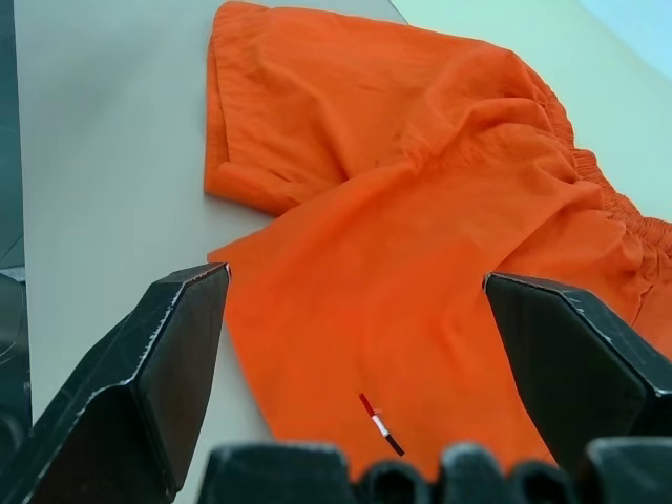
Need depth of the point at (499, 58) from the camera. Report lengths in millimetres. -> 380mm
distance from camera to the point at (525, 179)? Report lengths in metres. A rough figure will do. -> 0.33m
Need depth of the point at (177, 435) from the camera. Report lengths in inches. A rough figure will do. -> 3in
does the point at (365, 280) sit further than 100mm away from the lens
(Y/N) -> Y
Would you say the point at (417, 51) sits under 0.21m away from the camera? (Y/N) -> N
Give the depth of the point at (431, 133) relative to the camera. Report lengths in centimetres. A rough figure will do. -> 33cm
